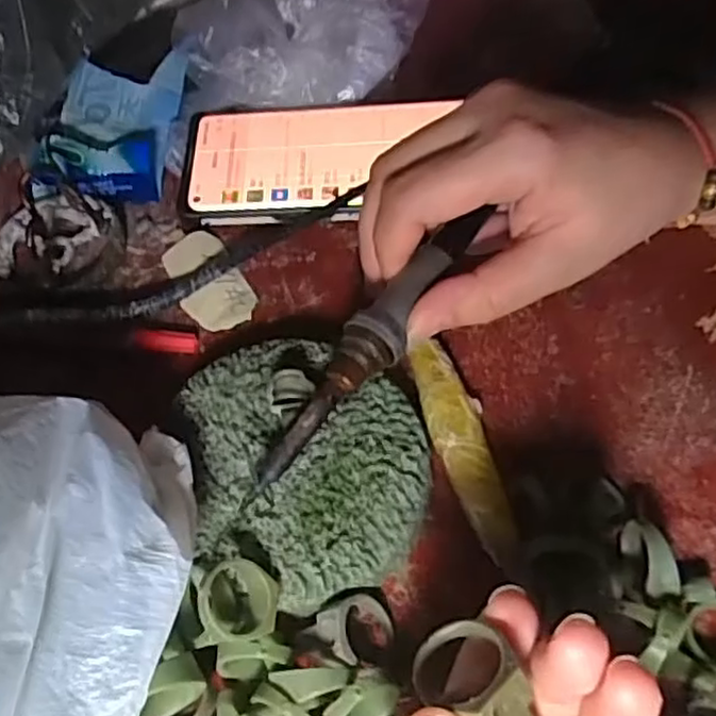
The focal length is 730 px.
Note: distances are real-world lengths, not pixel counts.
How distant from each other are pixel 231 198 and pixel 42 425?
6.80 inches

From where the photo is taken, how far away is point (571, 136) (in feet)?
0.853

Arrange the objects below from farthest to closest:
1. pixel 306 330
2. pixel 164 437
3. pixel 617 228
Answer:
pixel 306 330
pixel 617 228
pixel 164 437

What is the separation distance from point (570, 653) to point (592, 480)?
0.380 feet

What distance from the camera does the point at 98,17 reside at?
0.374 meters

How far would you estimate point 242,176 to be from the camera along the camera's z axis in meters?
0.356

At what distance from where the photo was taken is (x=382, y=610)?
25.6cm

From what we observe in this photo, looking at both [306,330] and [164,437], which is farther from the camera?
[306,330]

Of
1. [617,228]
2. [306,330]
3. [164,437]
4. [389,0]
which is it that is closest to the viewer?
[164,437]

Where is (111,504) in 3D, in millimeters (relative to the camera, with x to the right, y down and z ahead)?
(-74, 43, 206)

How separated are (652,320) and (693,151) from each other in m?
0.069

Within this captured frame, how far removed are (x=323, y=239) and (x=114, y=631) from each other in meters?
0.213

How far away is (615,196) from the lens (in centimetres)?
27.3

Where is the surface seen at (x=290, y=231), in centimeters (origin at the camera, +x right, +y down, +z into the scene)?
(-3.4, -6.1, 34.9)

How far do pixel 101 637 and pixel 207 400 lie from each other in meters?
0.109

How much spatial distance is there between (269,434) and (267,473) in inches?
1.12

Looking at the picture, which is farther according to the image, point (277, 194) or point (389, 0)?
point (389, 0)

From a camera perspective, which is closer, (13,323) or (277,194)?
(13,323)

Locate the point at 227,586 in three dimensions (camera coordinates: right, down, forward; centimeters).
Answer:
(-4.5, 7.7, 24.0)

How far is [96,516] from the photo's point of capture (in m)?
0.205

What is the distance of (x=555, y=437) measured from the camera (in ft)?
0.965

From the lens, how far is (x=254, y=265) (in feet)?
1.129

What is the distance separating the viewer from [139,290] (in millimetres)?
340
